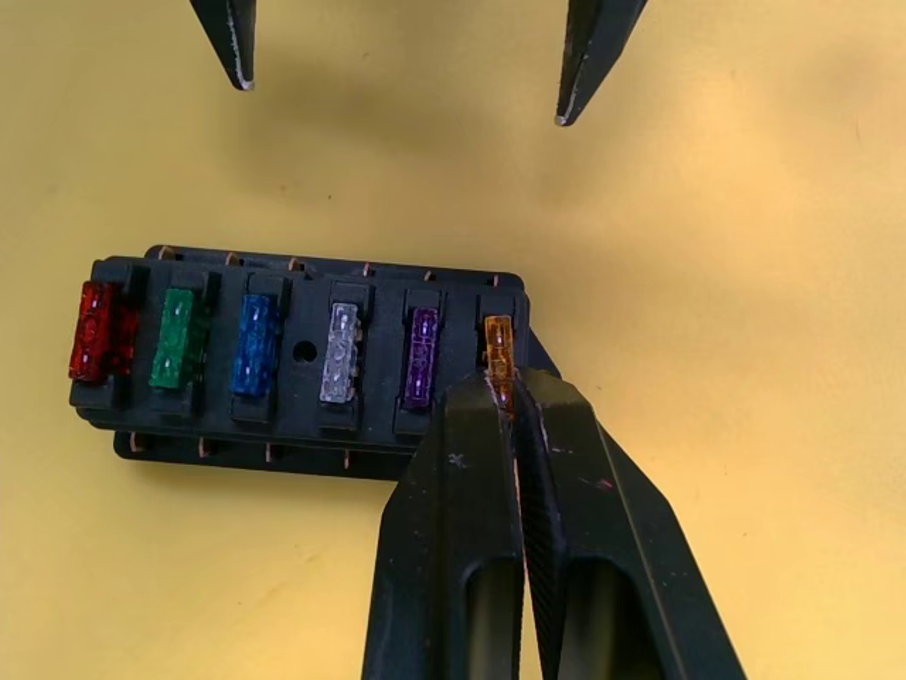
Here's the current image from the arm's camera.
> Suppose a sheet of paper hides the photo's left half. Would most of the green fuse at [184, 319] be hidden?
Yes.
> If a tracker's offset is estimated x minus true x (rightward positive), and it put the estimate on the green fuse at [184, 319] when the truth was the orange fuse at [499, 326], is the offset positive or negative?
Negative.
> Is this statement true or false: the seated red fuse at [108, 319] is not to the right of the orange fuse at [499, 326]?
True.
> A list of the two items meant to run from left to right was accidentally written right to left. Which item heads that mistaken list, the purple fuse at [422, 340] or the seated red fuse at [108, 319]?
The purple fuse.
